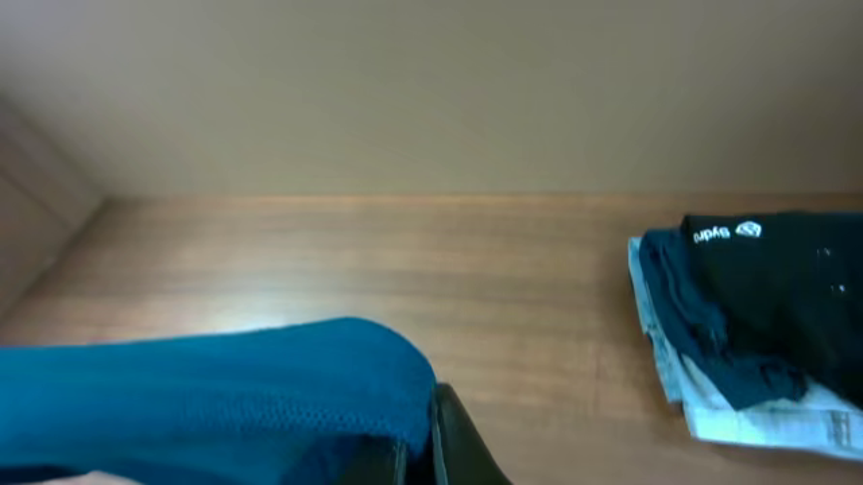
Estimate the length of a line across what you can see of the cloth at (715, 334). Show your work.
Real size ≈ 22.7 cm
Endpoints: (641, 247), (771, 399)
Size in the image = √((771 − 641)² + (399 − 247)²) = 200 px
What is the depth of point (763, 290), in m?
0.458
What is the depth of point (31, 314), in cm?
84.0
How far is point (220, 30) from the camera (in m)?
0.646
